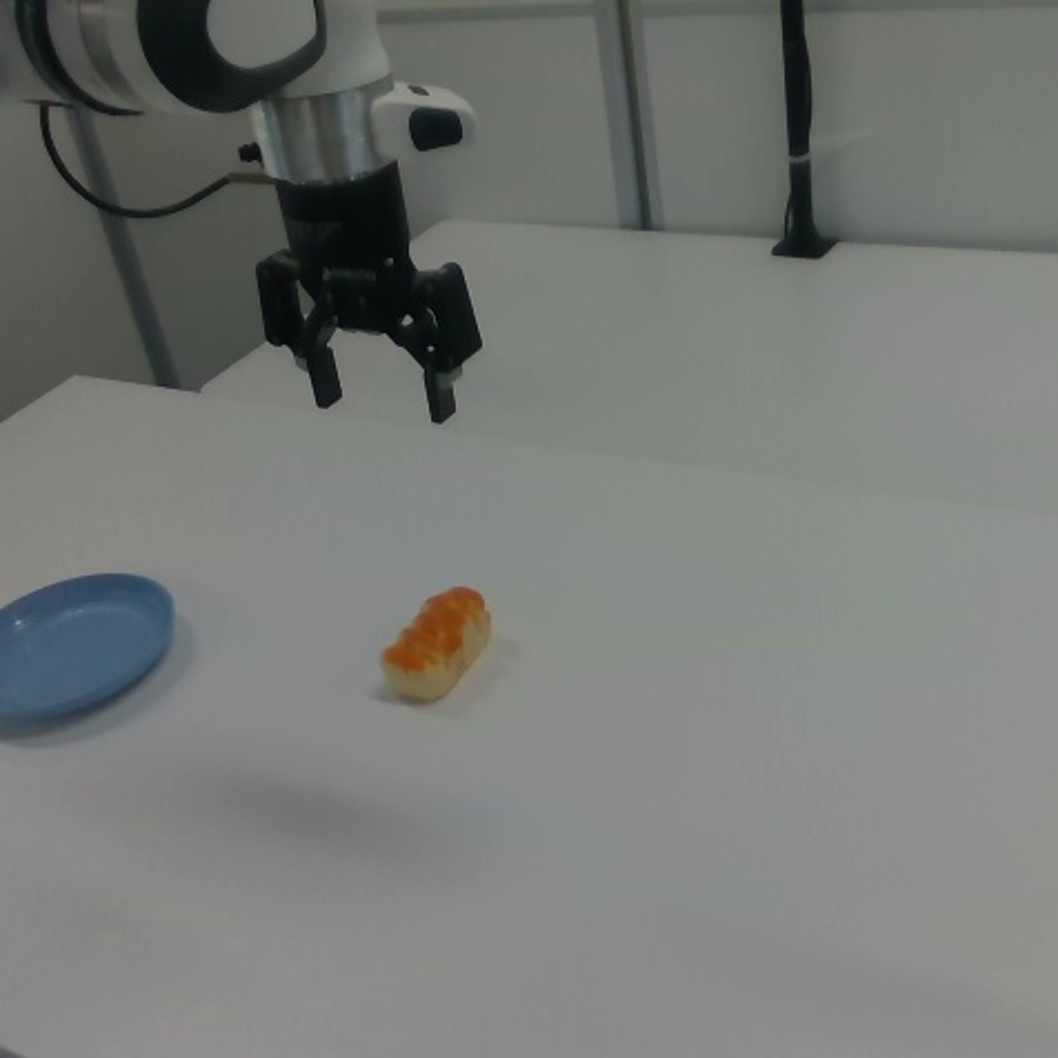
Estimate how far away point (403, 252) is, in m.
0.834
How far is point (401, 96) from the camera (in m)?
0.784
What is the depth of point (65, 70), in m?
0.706
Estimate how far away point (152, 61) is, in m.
0.666
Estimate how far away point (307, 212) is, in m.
0.801
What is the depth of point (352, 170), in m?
0.783
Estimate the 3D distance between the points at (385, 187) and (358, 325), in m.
0.096
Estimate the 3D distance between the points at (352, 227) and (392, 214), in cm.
2.8
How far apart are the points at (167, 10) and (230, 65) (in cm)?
3.8
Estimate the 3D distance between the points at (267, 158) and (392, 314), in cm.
11.9
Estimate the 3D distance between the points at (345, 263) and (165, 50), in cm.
17.9
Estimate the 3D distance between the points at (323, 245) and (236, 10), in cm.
16.4
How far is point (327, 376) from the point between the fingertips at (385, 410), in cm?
4.7
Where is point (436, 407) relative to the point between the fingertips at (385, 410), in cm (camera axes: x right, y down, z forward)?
3.9, 0.1, -3.4
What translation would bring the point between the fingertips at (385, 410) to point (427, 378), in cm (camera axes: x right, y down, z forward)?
3.4, -1.6, -4.4
